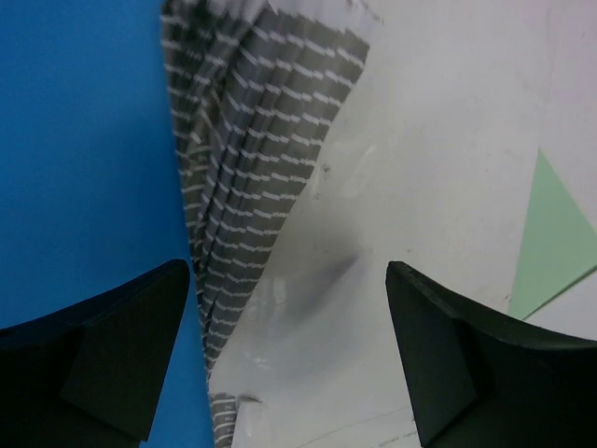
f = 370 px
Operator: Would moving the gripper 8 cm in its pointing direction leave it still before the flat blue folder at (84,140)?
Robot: Nope
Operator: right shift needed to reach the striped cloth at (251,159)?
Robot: Nope
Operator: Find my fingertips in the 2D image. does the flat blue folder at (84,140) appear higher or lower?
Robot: Higher
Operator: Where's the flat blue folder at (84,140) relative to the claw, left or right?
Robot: Left
